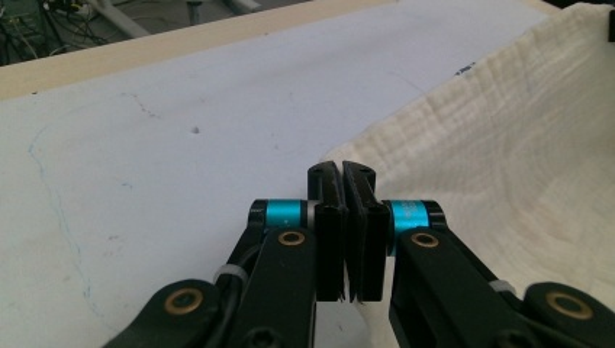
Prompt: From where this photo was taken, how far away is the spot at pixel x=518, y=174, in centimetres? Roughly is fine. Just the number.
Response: 21

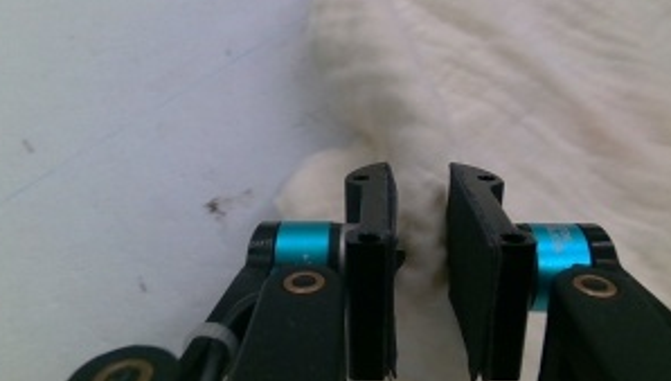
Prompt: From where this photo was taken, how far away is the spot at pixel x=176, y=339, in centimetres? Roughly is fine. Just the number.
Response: 12

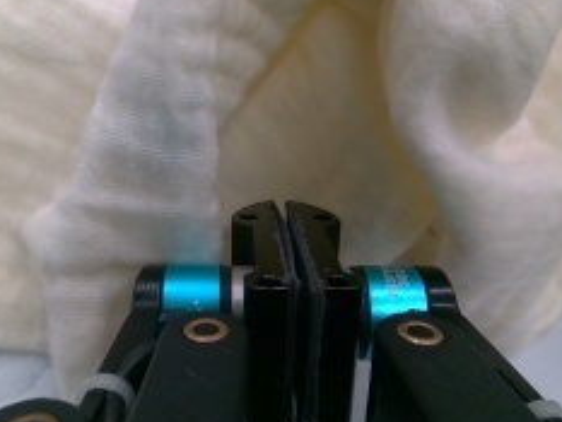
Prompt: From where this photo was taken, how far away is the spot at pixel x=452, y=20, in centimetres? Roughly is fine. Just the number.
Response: 7

